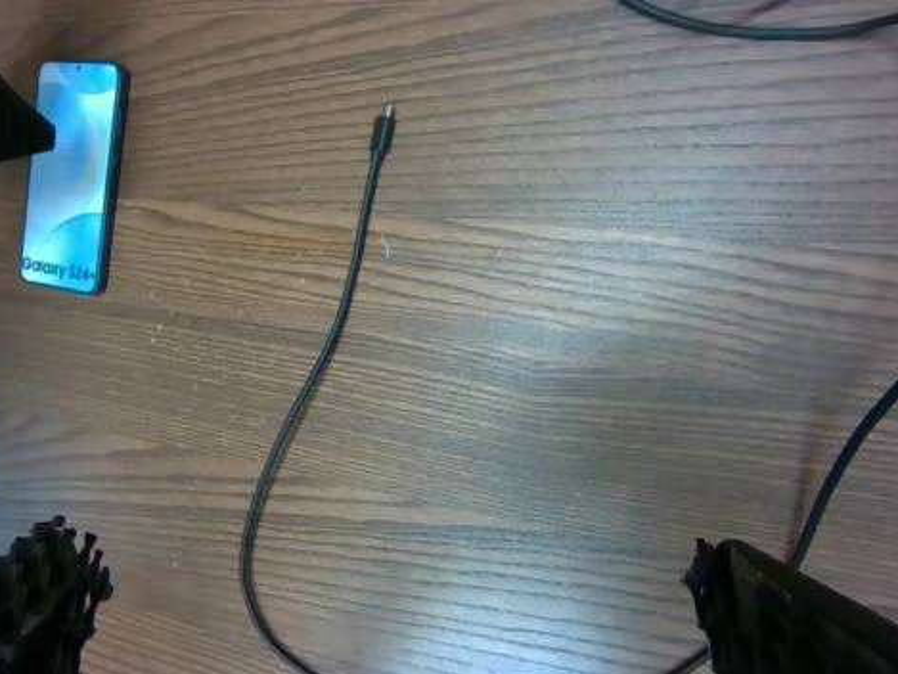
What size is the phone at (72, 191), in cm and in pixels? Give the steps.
Physical size ≈ 15.4 cm
Opposite edges: (63, 287), (85, 62)
Apparent size = √((85 - 63)² + (287 - 62)²) = 226 px
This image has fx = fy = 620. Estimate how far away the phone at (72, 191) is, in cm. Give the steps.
Distance = focal length × physical size / apparent size = 620 × 15.4 / 226 = 42.2 cm
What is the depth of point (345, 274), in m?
0.371
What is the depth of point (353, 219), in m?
0.368
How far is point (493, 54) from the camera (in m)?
0.337
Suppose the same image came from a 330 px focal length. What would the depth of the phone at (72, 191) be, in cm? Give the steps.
Distance = focal length × physical size / apparent size = 330 × 15.4 / 226 = 22.5 cm
